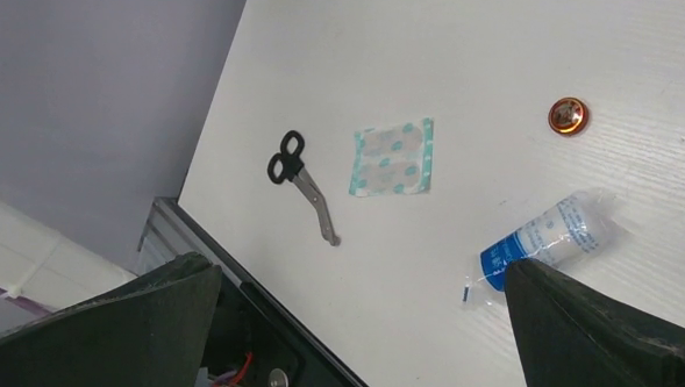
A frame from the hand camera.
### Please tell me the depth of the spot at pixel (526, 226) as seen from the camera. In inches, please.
approximately 13.1 in

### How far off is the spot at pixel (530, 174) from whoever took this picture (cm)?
approximately 35.7 cm

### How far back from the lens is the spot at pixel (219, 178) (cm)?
approximately 65.1 cm

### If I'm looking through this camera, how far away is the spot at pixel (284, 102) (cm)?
approximately 57.6 cm

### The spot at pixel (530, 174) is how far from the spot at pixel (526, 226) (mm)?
approximately 46 mm

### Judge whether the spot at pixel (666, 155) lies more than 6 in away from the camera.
yep

